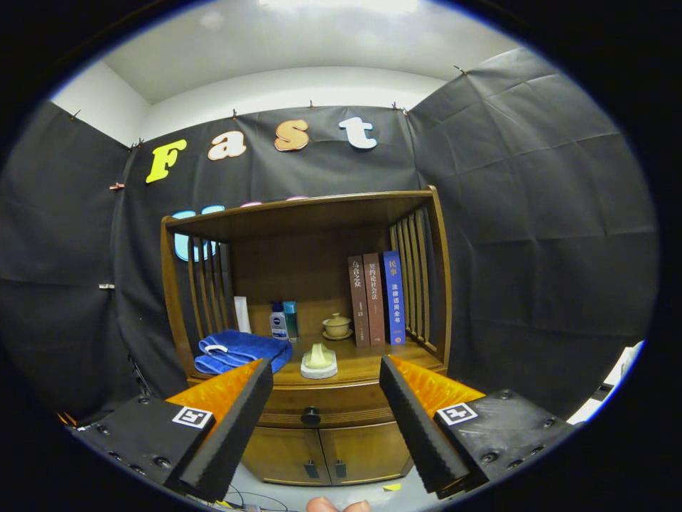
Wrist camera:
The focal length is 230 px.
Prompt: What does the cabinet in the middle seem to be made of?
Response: It seems to be made of brown wood.

Prompt: how far away is the white tube near x=241, y=315 from the camera in this shot
In cm, please.
Response: 62.9 cm

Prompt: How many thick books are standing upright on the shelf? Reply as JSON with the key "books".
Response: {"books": 3}

Prompt: What is the direct line distance between the wooden cabinet near x=305, y=212 and the countertop near x=366, y=364? In cm, please.
Response: 38.5 cm

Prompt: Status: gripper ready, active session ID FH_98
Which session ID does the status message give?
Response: FH_98

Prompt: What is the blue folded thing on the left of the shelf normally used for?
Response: It looks like a towel, which is normally used for drying things.

Prompt: depth from camera for the spot at pixel x=163, y=195
In cm, please.
Response: 101.1 cm

Prompt: Say which is nearer to the lens: the lidded cup near x=337, y=327 or the folded blue towel near x=241, y=349.
Response: the folded blue towel

